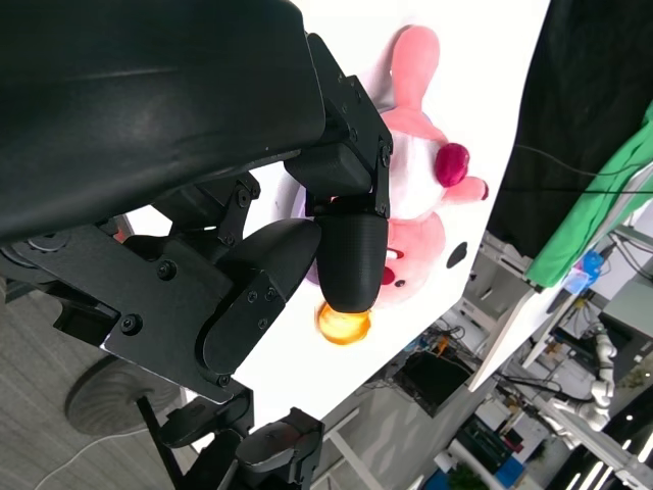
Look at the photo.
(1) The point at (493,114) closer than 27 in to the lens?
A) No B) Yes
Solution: B
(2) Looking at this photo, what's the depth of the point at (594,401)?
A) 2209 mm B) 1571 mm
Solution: A
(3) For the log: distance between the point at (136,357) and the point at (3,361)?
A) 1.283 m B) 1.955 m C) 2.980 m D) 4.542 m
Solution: A
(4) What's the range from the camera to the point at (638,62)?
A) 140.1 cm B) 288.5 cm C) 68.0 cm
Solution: C
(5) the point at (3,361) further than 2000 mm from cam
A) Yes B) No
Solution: B
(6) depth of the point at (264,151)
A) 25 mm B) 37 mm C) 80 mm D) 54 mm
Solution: C
